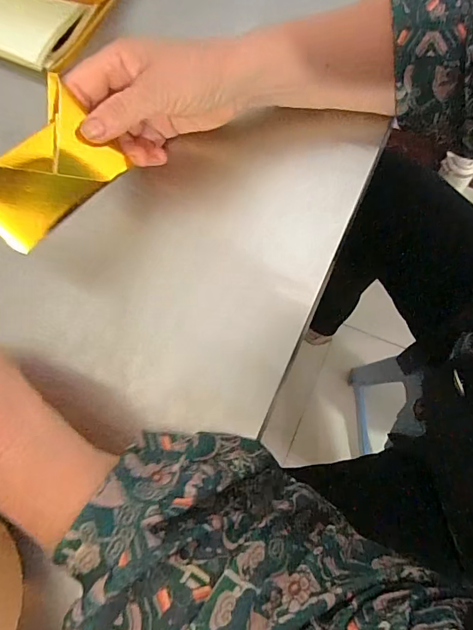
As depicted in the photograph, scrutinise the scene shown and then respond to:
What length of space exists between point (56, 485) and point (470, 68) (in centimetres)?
39.3

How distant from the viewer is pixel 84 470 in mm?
254

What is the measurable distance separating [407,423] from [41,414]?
1.518ft

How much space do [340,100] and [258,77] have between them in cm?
7.5

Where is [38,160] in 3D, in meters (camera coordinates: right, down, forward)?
(-0.129, -0.108, 0.325)

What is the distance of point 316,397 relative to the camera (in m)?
1.012

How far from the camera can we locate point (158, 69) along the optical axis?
30.6 centimetres

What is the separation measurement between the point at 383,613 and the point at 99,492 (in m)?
0.154

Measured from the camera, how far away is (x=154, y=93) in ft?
0.995

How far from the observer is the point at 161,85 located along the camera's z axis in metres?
0.304

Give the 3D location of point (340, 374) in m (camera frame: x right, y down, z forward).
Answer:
(0.270, 0.146, 1.015)

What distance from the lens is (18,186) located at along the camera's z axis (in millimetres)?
305

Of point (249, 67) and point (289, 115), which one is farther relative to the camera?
point (289, 115)

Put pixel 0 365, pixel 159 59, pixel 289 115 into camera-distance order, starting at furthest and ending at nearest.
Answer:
pixel 289 115, pixel 159 59, pixel 0 365

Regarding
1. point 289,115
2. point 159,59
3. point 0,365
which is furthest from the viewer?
point 289,115

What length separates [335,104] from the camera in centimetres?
35.0

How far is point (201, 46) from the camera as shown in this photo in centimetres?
31.0

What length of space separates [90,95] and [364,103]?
0.211 metres

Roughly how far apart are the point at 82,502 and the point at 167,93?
0.260 meters

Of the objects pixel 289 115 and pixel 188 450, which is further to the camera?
pixel 289 115

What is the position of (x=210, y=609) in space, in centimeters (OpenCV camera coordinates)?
(-0.9, 14.8, 22.2)

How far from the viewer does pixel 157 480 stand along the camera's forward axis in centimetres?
25.7
